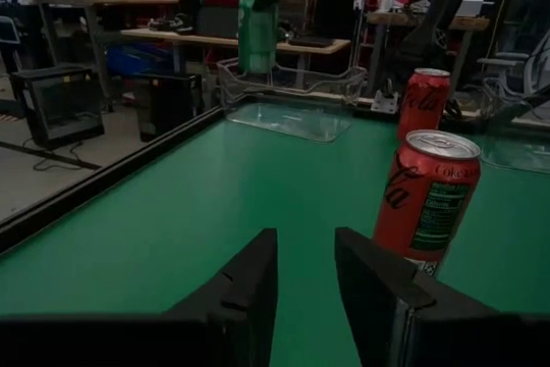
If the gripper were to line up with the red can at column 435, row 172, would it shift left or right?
Right

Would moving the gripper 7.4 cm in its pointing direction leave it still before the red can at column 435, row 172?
Yes

